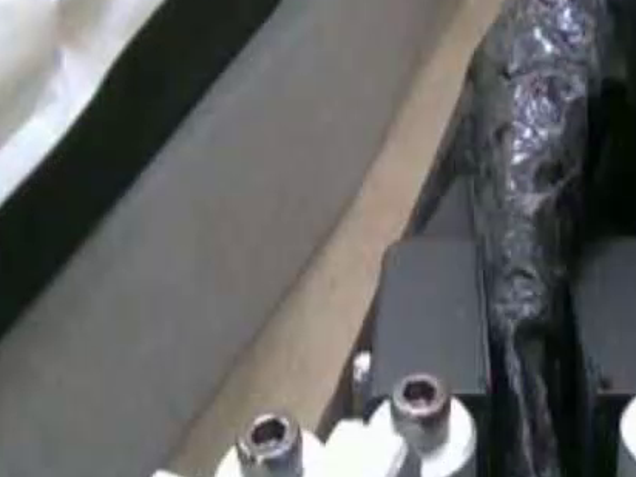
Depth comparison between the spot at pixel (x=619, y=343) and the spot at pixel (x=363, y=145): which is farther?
The spot at pixel (x=363, y=145) is deeper.

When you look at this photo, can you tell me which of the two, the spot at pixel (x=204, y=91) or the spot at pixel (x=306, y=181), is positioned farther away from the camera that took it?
Farther: the spot at pixel (x=306, y=181)

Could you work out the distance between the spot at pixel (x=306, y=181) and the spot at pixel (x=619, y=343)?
Roughly 28 in.

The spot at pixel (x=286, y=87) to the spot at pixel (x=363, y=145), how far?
~6 in

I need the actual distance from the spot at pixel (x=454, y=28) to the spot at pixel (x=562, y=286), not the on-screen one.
Straight line: 40 in.

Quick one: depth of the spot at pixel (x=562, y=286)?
Approximately 4 in.

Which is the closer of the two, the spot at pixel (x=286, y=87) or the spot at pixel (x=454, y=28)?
The spot at pixel (x=286, y=87), I think.

